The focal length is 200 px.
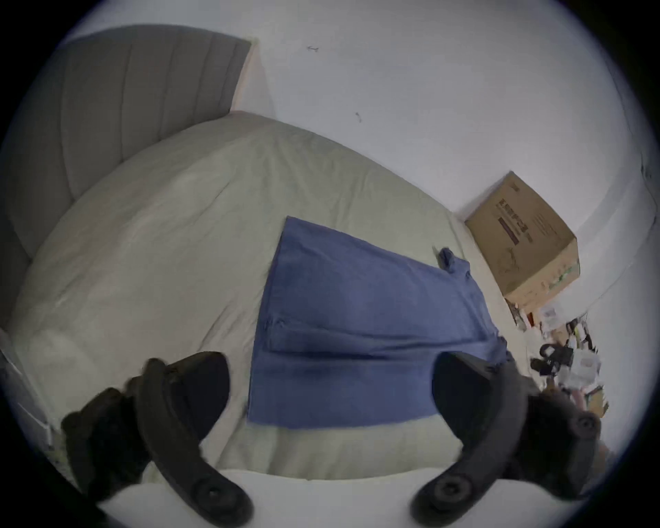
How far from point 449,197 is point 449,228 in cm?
36.0

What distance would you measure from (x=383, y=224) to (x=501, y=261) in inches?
32.34

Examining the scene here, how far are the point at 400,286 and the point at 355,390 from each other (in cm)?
22.7

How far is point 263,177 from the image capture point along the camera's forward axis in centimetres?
40.4

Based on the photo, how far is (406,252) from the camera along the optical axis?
0.467 m

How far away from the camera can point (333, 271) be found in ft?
1.064

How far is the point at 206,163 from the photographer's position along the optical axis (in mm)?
355

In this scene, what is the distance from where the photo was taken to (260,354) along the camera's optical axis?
0.200 m

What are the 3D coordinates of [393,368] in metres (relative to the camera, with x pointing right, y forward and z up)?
(0.094, 0.257, -0.155)

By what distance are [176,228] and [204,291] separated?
123mm

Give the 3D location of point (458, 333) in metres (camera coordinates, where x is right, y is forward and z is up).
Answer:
(0.295, 0.371, -0.159)

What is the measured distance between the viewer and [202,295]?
208mm

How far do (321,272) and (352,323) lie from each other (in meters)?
0.093

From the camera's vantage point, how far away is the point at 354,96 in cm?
66.5

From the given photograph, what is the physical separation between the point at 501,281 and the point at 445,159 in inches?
27.82

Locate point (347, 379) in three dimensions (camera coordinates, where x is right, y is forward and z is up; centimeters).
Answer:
(2.2, 22.2, -14.6)

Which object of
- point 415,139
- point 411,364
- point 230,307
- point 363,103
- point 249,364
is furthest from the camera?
point 415,139

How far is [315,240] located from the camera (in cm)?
34.9

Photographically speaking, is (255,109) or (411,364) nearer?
(411,364)

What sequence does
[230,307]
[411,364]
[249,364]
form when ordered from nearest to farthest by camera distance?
[249,364], [230,307], [411,364]

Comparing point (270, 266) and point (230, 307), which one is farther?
point (270, 266)

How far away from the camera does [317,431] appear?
167 millimetres

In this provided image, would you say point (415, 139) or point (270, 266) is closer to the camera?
point (270, 266)
